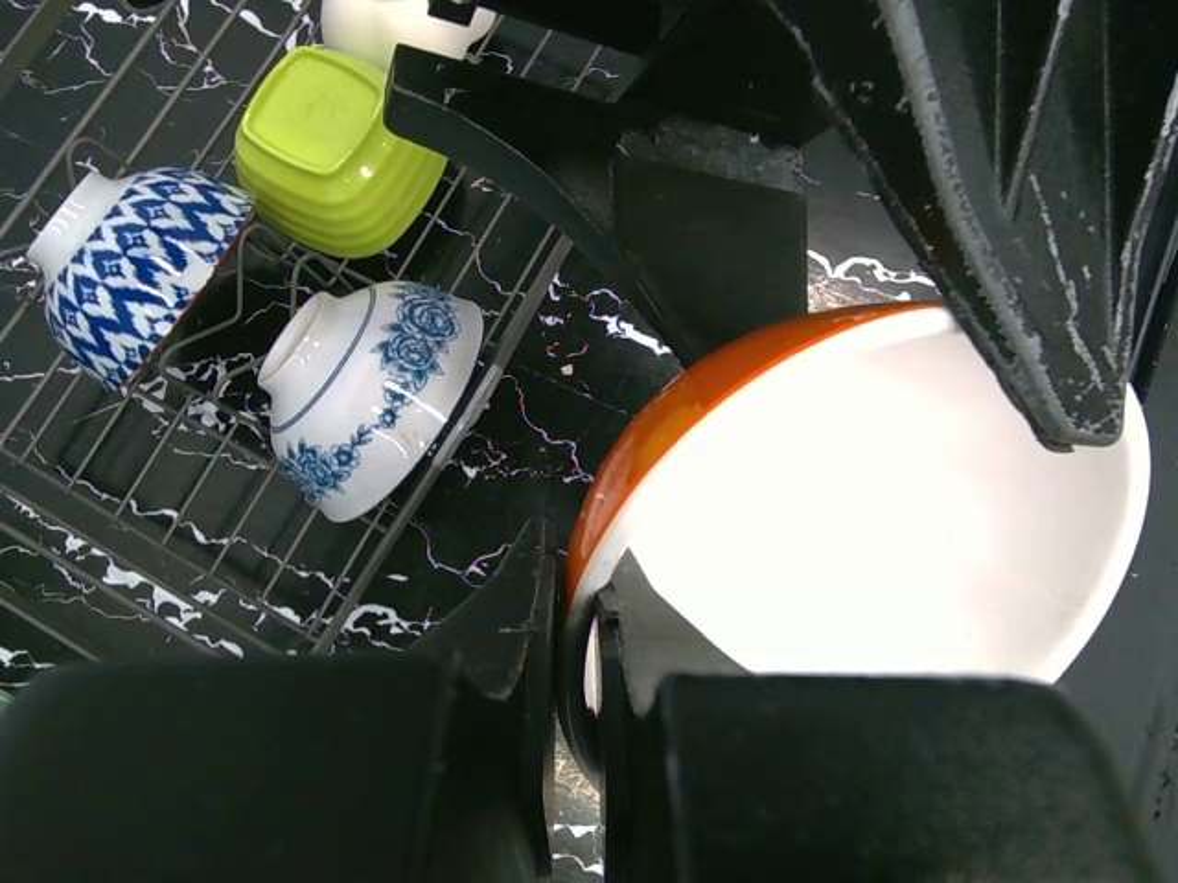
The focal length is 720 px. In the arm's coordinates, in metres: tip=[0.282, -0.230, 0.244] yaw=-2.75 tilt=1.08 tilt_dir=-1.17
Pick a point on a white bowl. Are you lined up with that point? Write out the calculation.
White bowl: pixel (365, 376)
Where the gripper would land if lowered straight down: (582, 541)
Gap right in the image ~ -0.088 m
Gap up in the image ~ 0.073 m
Image right, in the arm's axes = (cos(yaw), sin(yaw)) = (cos(-2.75), sin(-2.75)) = (-0.924, -0.382)
Image up, in the arm's axes = (-sin(yaw), cos(yaw)) = (0.382, -0.924)
Move = gap right * image right + gap up * image up = -0.088 * (-0.924, -0.382) + 0.073 * (0.382, -0.924) = (0.109, -0.034) m
Goal = tip + move = (0.282, -0.230) + (0.109, -0.034) = (0.391, -0.264) m
Distance to move = sqrt(0.109**2 + (-0.034)**2) = 0.114 m
Lined up (within 0.02 m)? 0.114 >= 0.02, so no
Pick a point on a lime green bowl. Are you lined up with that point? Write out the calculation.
Lime green bowl: pixel (334, 179)
Where the gripper would land if lowered straight down: (582, 541)
Gap right in the image ~ -0.126 m
Gap up in the image ~ 0.186 m
Image right, in the arm's axes = (cos(yaw), sin(yaw)) = (cos(-2.75), sin(-2.75)) = (-0.924, -0.382)
Image up, in the arm's axes = (-sin(yaw), cos(yaw)) = (0.382, -0.924)
Move = gap right * image right + gap up * image up = -0.126 * (-0.924, -0.382) + 0.186 * (0.382, -0.924) = (0.187, -0.124) m
Goal = tip + move = (0.282, -0.230) + (0.187, -0.124) = (0.469, -0.354) m
Distance to move = sqrt(0.187**2 + (-0.124)**2) = 0.224 m
Lined up (within 0.02 m)? 0.224 >= 0.02, so no
